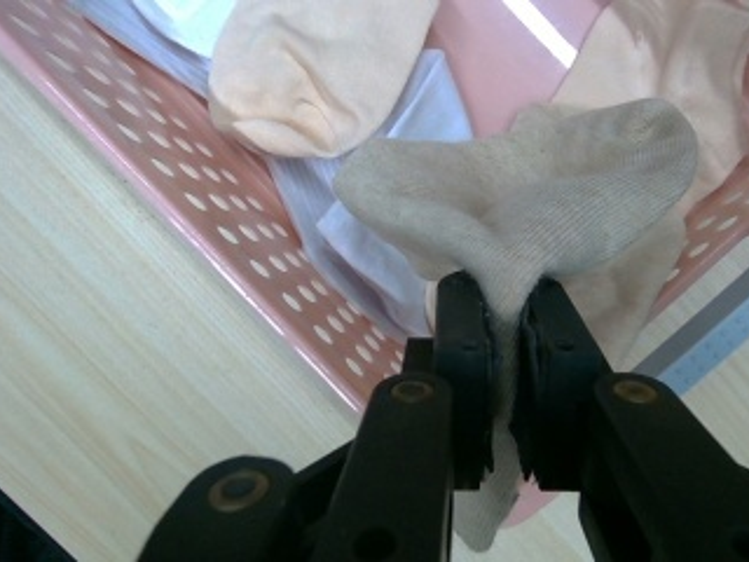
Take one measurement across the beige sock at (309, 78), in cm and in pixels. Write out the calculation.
Real span ~ 8.0 cm
Edges: (211, 78), (406, 78)
Span in pixels = 406 - 211 = 195 px
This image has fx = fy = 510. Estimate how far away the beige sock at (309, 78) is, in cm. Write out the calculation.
Depth = focal length * real span / span in pixels = 510 * 8.0 / 195 = 20.9 cm
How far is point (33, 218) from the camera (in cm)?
23.6
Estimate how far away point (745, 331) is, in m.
0.158
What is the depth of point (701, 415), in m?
0.247
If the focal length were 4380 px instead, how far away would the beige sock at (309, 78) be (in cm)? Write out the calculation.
Depth = focal length * real span / span in pixels = 4380 * 8.0 / 195 = 179.7 cm
